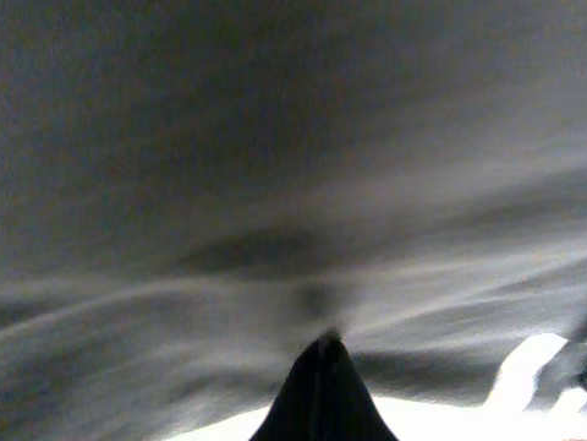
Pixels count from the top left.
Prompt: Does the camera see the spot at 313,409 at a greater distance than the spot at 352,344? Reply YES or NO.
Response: NO.

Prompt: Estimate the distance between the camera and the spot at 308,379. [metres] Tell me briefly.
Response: I'd estimate 0.07 m.

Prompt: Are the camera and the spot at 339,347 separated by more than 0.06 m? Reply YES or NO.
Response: YES.

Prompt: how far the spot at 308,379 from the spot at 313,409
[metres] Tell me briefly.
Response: About 0.01 m.

